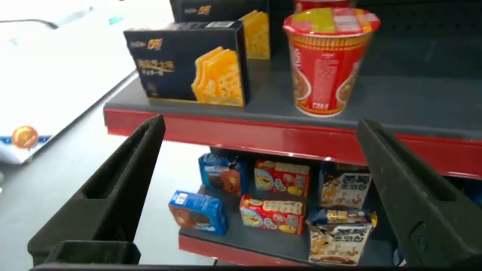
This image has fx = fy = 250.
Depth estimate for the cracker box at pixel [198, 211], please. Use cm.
Its depth is about 54.3 cm.
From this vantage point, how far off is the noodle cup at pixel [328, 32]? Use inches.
The camera is 8.4 in from the noodle cup at pixel [328, 32].
